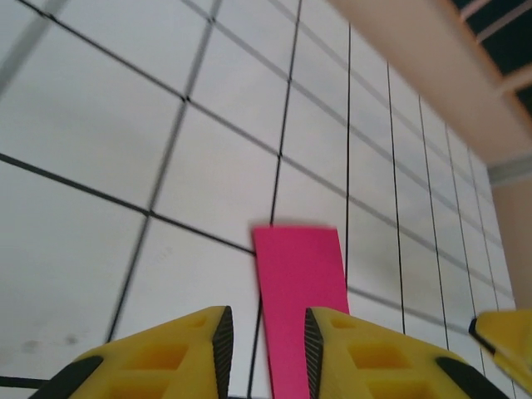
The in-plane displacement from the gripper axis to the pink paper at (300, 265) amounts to 0.029 m right and 0.102 m down.
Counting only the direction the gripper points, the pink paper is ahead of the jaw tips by 0.160 m.
